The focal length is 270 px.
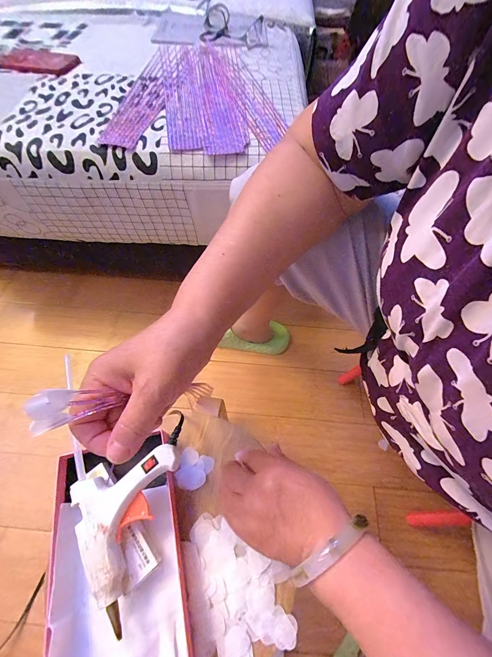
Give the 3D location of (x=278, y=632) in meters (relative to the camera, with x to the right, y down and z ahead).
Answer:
(0.031, 0.283, 0.249)

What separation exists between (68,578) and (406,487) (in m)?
0.602

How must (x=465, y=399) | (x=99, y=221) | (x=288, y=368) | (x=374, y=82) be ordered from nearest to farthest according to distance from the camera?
1. (x=465, y=399)
2. (x=374, y=82)
3. (x=99, y=221)
4. (x=288, y=368)

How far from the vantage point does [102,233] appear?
570mm

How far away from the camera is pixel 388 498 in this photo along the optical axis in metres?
0.559

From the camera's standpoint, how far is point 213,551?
0.896 ft

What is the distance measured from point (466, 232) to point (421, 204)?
0.047 meters

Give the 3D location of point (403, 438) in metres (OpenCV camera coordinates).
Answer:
(0.170, 0.118, 0.288)

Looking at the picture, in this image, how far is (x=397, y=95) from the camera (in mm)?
176

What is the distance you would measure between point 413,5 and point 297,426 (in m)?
0.632

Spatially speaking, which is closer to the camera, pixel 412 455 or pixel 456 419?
pixel 456 419

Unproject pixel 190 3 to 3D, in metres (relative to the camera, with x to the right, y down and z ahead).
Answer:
(-0.159, -0.939, 0.772)

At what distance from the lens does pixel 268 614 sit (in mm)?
255

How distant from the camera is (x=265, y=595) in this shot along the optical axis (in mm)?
260

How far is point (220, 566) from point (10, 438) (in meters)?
0.602

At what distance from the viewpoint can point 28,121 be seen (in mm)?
460

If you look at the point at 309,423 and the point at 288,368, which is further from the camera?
the point at 288,368

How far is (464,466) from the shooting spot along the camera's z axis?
6.83 inches

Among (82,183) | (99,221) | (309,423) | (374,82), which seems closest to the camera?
(374,82)

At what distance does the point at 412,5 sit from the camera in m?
0.157

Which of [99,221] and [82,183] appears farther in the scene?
[99,221]

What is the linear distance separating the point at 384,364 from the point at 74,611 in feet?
1.239

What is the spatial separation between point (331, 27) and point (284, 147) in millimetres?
1184
